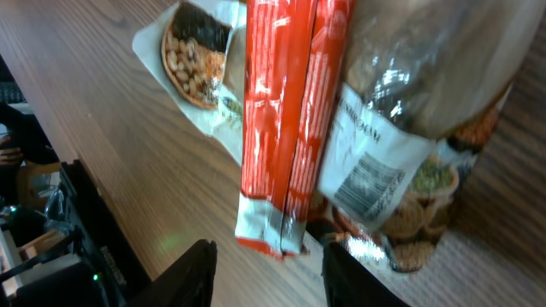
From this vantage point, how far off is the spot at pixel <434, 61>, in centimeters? 6.5 cm
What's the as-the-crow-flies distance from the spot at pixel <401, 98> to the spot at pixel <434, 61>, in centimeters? 1.1 cm
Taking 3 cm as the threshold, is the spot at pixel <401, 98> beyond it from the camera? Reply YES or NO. YES
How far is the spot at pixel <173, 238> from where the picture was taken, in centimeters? 22.6 cm
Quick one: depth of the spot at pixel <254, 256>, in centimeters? 16.8 cm
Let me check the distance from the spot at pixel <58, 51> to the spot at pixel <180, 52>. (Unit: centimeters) 29.7 cm
